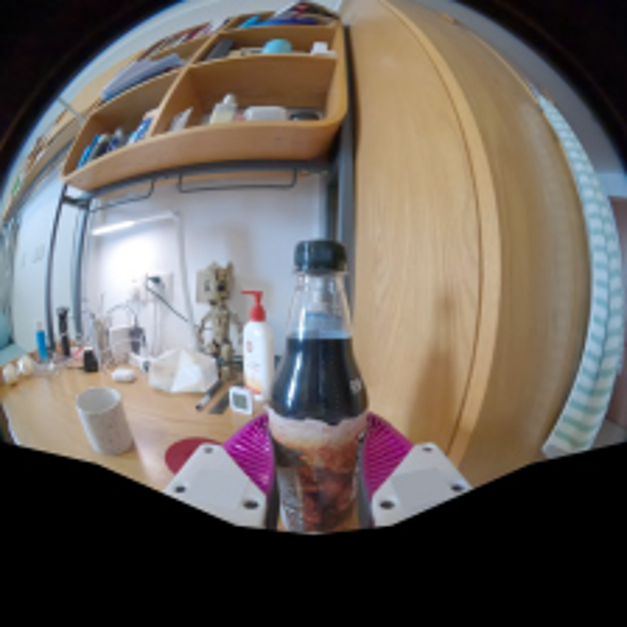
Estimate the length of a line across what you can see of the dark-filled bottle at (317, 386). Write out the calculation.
Physical size ~ 4.0 cm
Edge pixels: (272, 386), (362, 386)
Size in the image = 362 - 272 = 90 px
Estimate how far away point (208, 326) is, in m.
0.53
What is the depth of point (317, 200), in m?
0.65
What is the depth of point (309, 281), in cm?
10.6
